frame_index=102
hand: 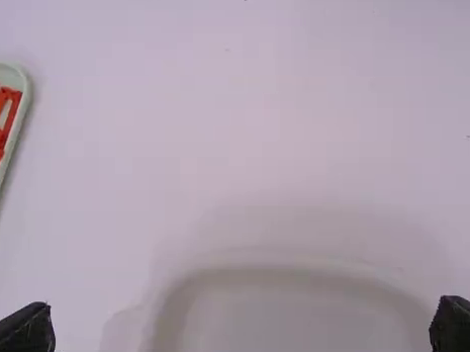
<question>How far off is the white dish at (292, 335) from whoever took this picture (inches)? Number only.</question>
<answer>10.7</answer>
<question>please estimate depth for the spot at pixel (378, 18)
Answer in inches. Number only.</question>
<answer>14.0</answer>
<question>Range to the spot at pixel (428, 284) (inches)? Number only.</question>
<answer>10.9</answer>
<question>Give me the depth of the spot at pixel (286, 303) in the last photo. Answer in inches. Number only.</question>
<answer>11.0</answer>
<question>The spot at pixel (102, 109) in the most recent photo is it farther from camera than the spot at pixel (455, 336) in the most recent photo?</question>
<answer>yes</answer>
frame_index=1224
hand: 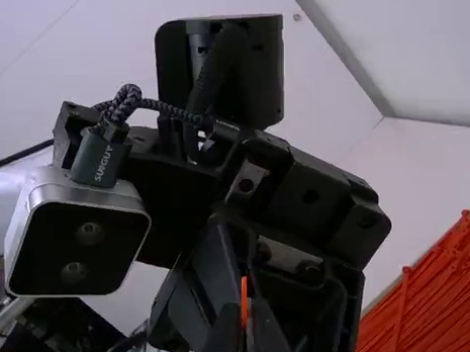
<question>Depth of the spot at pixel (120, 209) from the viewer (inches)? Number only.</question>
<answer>5.5</answer>
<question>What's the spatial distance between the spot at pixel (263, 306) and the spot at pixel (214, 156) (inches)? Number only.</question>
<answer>4.4</answer>
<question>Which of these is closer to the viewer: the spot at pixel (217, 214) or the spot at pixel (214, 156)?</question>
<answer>spot at pixel (217, 214)</answer>
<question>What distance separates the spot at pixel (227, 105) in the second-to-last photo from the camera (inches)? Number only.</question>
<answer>13.2</answer>
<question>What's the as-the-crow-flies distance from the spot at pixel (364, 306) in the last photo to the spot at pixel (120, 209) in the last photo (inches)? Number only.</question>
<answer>18.5</answer>
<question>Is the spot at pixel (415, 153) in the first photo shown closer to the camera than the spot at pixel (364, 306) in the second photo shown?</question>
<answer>yes</answer>
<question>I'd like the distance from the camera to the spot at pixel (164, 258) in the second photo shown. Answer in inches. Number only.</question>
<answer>6.9</answer>
